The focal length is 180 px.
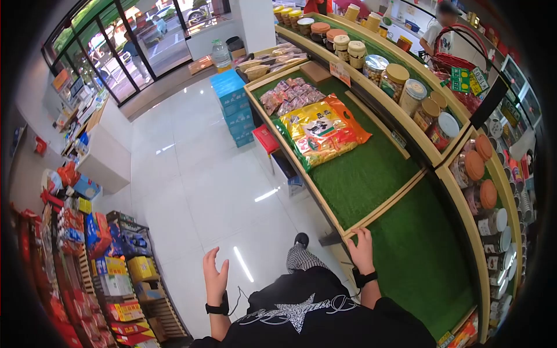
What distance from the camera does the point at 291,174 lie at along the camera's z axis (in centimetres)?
118.9

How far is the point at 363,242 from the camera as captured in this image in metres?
0.433

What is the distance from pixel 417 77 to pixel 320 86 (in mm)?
678

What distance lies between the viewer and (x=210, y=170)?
1.689 meters

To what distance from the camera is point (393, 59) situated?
1.990 feet

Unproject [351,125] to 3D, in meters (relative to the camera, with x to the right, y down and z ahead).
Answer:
(0.428, -0.257, 0.930)

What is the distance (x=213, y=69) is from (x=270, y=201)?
2.720 m

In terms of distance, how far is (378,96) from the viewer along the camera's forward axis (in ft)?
1.823

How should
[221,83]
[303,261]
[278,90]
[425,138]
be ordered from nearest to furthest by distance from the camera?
1. [425,138]
2. [303,261]
3. [278,90]
4. [221,83]

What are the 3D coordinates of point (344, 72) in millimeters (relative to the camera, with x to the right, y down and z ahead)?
(285, -412, 626)

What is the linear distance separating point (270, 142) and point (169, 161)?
4.041 ft

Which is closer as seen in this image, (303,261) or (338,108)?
(303,261)

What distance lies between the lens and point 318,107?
39.61 inches

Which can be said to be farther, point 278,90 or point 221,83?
point 221,83

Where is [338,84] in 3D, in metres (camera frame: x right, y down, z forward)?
(0.426, -0.598, 1.077)

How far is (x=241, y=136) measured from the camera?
5.405 feet

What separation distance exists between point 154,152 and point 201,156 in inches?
25.58

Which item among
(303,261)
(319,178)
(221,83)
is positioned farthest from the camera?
(221,83)

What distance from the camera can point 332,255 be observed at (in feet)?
3.682

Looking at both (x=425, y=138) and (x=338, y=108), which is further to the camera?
(x=338, y=108)

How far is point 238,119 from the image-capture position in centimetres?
143.1

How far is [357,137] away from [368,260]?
2.242 feet

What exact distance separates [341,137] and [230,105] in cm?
88.3
